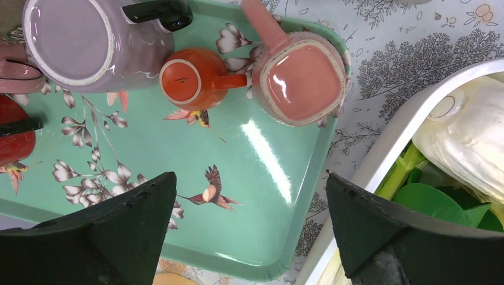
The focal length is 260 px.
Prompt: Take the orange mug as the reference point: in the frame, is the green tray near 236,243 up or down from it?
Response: Down.

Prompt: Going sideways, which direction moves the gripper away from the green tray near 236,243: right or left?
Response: Right.

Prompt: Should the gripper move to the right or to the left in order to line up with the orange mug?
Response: Left.

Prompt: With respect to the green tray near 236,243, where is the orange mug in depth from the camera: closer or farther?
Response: Closer.

